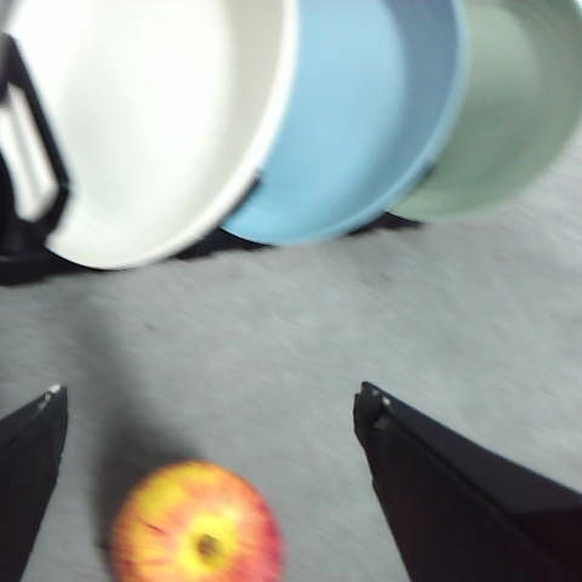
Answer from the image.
[INFO] gripper advance to level with the white plate seen at 169,121: 8.1 inches
[INFO] camera depth of the blue plate seen at 361,135: 13.7 inches
[INFO] the pale green plate seen at 507,109 in-plane end effector correction: 9.1 inches right; 2.1 inches up
[INFO] the red apple distance along gripper axis: 2.6 inches
[INFO] gripper aim correction toward the red apple: 0.2 inches left; 3.9 inches down
